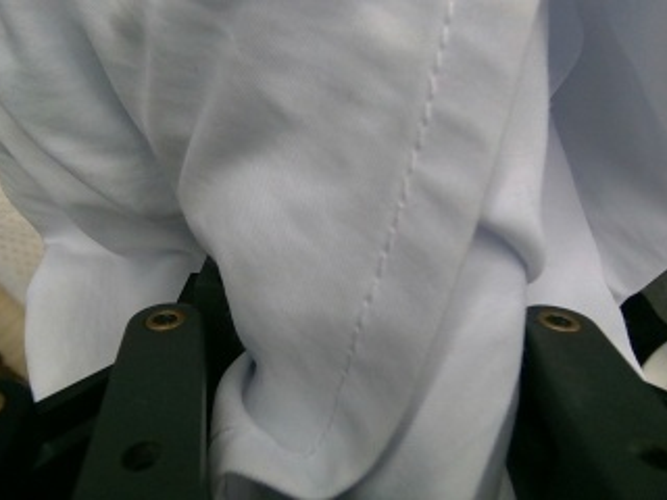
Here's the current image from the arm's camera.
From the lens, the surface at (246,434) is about 0.066 m away.
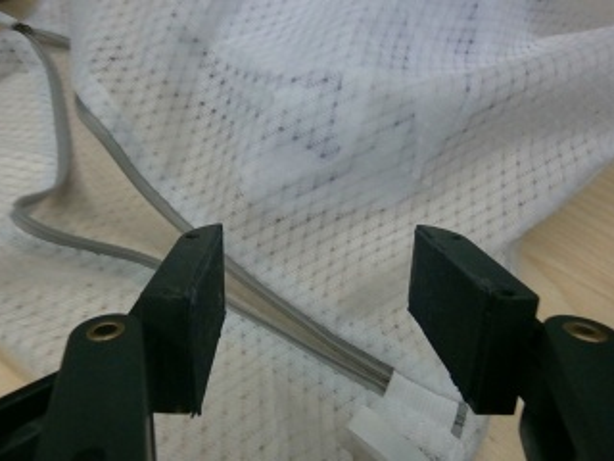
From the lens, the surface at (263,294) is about 0.180 m away.
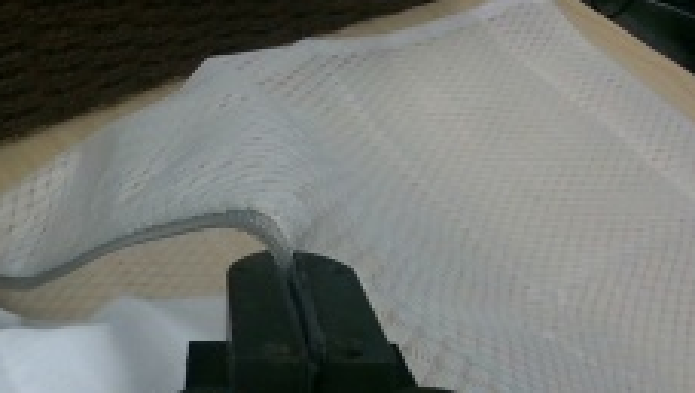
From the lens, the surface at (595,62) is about 0.457 m away.
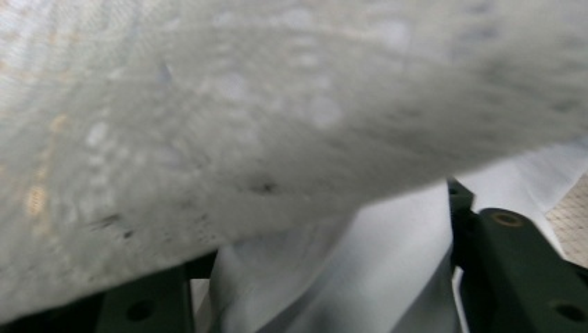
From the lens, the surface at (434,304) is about 0.064 m away.
